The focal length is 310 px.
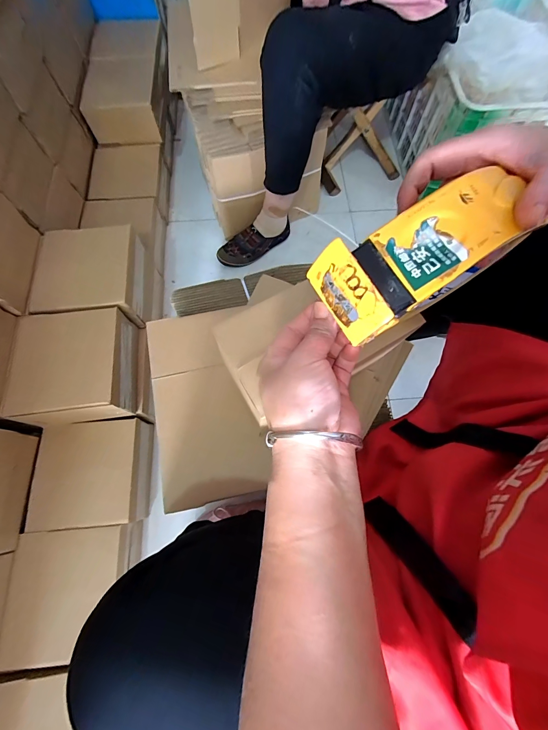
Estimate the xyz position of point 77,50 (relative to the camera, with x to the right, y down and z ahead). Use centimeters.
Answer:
(-52.3, -83.7, 82.9)

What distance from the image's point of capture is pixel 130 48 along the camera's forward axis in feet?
3.18

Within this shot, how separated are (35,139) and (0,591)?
0.89m

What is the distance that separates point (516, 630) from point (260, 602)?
134mm

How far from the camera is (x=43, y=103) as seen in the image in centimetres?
69.9

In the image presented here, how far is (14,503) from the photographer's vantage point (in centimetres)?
56.0

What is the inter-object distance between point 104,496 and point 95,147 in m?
0.94

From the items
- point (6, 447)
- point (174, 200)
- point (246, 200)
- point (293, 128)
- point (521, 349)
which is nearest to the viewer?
point (521, 349)

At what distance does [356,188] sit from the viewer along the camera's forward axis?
1.01m

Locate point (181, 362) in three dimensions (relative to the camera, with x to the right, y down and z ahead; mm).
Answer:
(-149, -4, 498)

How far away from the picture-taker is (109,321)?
0.60m

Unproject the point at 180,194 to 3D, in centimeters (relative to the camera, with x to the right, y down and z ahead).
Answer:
(-30.0, -55.0, 100.2)

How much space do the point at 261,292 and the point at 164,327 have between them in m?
0.17

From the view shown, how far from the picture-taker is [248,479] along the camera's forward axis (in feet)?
1.44

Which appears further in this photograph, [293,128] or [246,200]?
[246,200]

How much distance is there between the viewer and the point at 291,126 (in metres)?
0.64

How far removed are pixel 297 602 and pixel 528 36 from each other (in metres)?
1.27

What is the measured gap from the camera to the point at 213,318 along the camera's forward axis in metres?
0.52

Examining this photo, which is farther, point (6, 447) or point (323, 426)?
point (6, 447)

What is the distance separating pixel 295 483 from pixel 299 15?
748 millimetres

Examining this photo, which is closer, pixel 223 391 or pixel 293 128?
pixel 223 391

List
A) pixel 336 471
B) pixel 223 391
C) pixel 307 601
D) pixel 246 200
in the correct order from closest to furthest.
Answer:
pixel 307 601
pixel 336 471
pixel 223 391
pixel 246 200

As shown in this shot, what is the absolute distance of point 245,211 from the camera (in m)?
0.83
